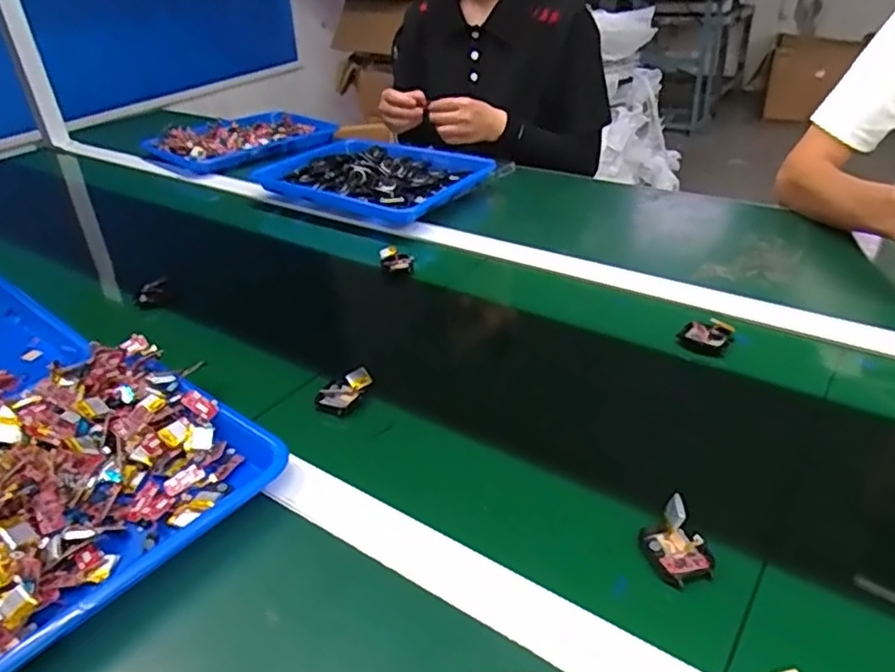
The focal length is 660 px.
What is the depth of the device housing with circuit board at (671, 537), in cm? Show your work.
Edges: (668, 498), (711, 578)
Actual size ~ 6.0 cm
Apparent size = sqrt((711 - 668)**2 + (578 - 498)**2) = 91 px
Distance from the camera = focal length * actual size / apparent size = 660 * 6.0 / 91 = 43.5 cm
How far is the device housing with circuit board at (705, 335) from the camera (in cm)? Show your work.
Edges: (679, 330), (732, 342)
Actual size ~ 5.3 cm
Apparent size = sqrt((732 - 679)**2 + (342 - 330)**2) = 54 px
Distance from the camera = focal length * actual size / apparent size = 660 * 5.3 / 54 = 64.8 cm
